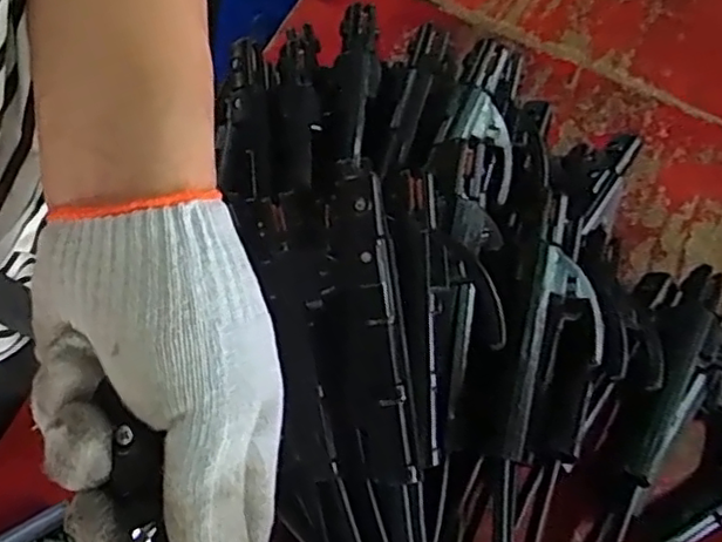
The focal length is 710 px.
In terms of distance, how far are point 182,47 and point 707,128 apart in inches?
26.69

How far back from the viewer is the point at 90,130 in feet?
0.759

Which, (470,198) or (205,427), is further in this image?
(470,198)

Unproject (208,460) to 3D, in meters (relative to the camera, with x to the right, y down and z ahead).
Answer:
(-0.050, 0.061, 0.221)

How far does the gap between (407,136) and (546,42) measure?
0.295 meters

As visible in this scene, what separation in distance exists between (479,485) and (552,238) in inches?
7.56

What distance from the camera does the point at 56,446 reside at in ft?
0.736

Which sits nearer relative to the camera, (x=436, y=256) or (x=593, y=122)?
(x=436, y=256)

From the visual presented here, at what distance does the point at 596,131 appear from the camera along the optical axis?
748 mm

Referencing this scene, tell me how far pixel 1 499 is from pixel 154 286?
395mm

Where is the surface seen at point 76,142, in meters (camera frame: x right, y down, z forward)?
(-0.100, -0.045, 0.233)

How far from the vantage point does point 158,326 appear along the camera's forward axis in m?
0.213

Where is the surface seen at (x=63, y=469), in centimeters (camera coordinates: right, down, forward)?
(-10.2, 6.8, 22.6)

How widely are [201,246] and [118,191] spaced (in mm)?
35

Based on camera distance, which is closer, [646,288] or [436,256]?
[436,256]

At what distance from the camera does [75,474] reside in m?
0.226

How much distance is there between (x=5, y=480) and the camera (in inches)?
19.96

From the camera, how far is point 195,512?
0.224m

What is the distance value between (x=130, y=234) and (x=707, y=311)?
54.4 centimetres

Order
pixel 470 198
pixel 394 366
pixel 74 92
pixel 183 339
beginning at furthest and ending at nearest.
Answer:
1. pixel 470 198
2. pixel 394 366
3. pixel 74 92
4. pixel 183 339

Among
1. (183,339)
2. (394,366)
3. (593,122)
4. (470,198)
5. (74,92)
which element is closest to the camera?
(183,339)

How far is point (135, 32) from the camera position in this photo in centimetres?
24.1

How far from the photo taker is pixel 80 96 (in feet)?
0.769
